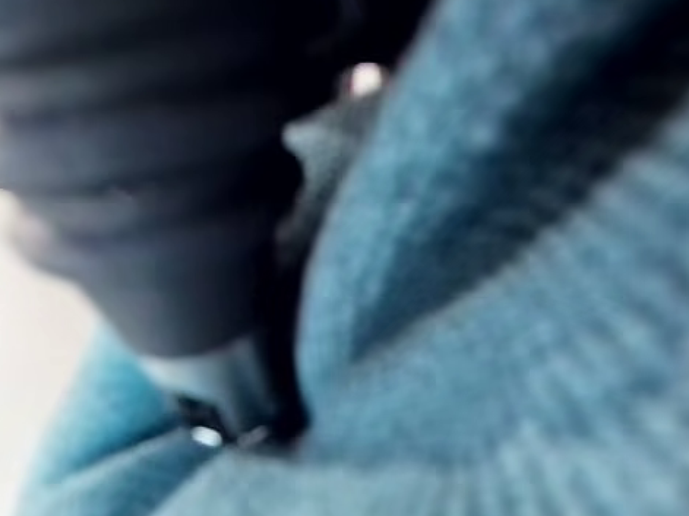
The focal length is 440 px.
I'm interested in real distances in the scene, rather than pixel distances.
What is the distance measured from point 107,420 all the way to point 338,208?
0.071 metres

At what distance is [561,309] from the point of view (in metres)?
0.050

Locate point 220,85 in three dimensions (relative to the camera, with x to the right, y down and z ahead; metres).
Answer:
(-0.015, -0.021, 0.055)

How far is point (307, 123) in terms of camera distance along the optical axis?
0.290 feet

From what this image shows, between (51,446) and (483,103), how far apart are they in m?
0.109

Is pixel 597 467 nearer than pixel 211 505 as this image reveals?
Yes

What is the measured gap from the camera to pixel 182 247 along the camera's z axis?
0.201 ft

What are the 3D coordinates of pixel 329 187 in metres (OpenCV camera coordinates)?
(-0.003, -0.013, 0.086)

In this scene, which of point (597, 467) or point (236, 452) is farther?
point (236, 452)

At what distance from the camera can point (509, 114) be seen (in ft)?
0.181

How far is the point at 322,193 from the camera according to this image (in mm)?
86

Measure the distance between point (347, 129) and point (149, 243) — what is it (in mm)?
46

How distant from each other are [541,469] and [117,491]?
0.074 m

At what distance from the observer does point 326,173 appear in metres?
0.088

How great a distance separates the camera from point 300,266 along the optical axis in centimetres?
7.9

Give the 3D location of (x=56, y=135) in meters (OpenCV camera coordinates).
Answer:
(-0.034, -0.015, 0.053)

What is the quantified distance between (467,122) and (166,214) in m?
0.040

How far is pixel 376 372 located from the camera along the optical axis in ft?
0.202

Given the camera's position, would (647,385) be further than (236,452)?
No

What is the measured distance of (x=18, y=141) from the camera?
54 millimetres
